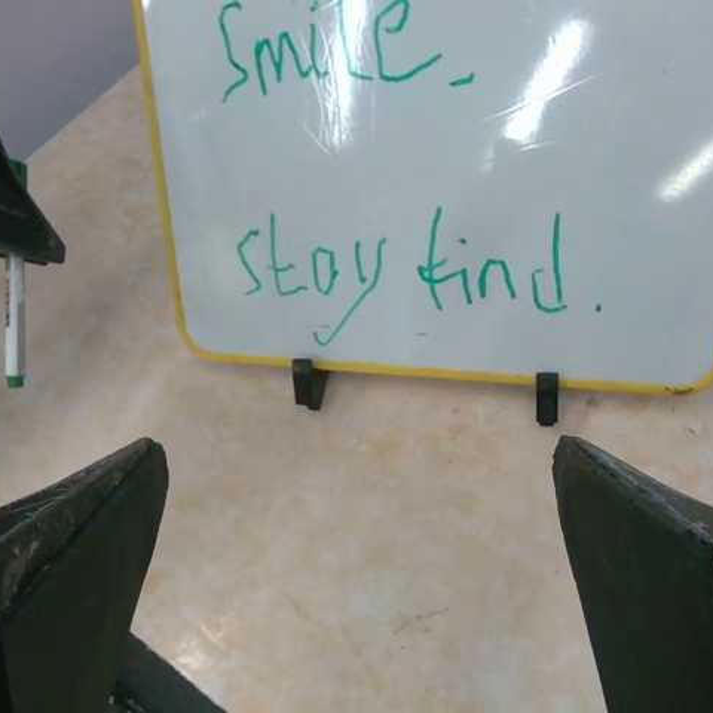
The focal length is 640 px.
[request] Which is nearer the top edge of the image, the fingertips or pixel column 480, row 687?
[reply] the fingertips
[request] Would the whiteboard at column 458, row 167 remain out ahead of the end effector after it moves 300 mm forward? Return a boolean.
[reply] false
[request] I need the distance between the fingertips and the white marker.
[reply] around 328 mm
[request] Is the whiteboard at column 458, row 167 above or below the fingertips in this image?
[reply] above
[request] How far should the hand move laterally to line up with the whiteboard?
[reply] right by 50 mm
